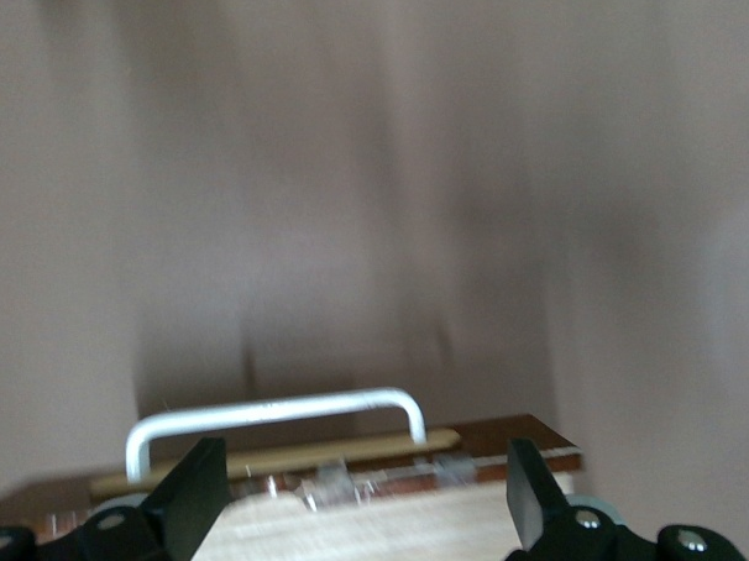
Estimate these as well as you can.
In the photo, does the white bar handle appear to the left of the hand? Answer yes or no.
Yes.
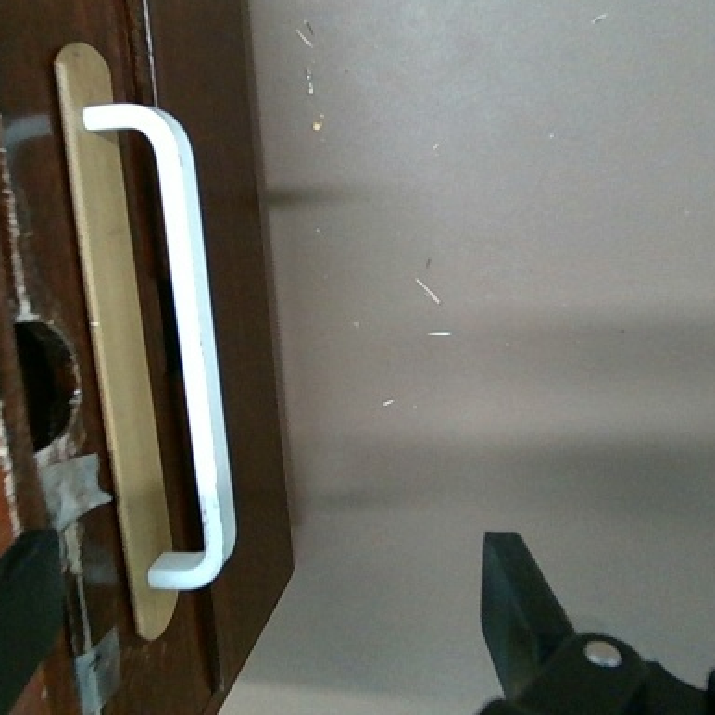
In the photo, does the white handle appear to the left of the hand? Answer yes or no.
Yes.
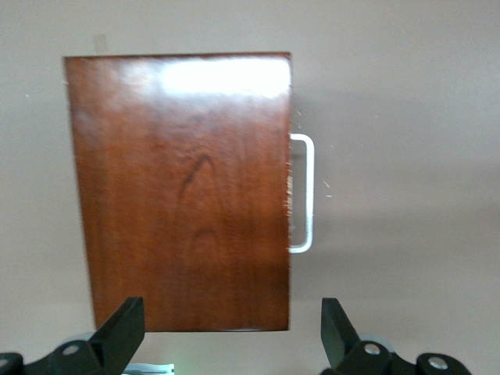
In the photo, does the white handle appear to the left of the hand? Answer yes or no.
No.
